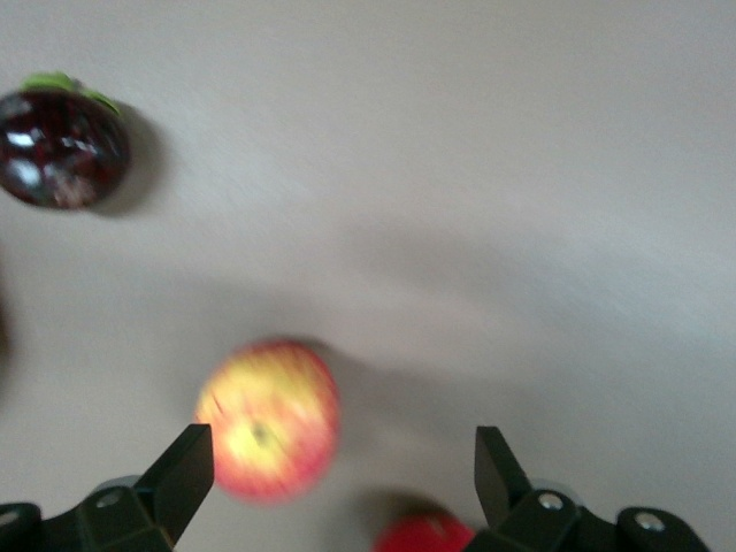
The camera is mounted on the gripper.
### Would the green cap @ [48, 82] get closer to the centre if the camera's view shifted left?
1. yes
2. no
1

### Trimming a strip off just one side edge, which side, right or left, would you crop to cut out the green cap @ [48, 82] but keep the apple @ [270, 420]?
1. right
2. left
2

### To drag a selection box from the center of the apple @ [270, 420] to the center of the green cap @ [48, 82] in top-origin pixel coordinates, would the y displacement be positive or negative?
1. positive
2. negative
2

